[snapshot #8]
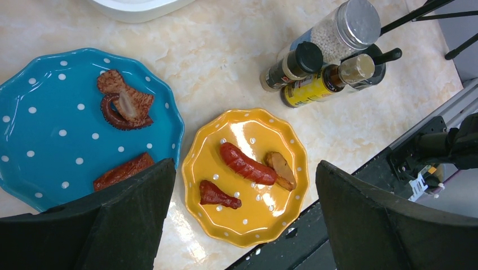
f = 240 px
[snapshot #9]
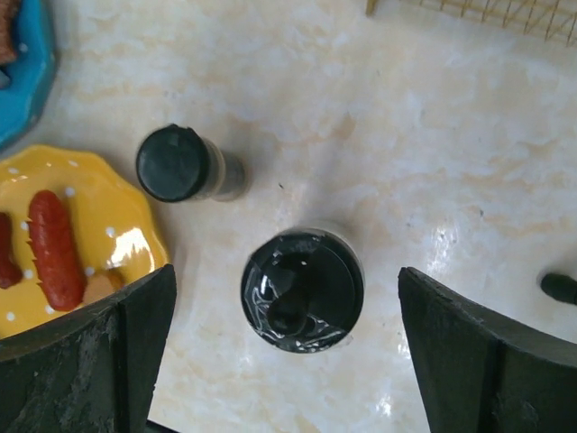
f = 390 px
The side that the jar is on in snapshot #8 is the right.
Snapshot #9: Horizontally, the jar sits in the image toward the left.
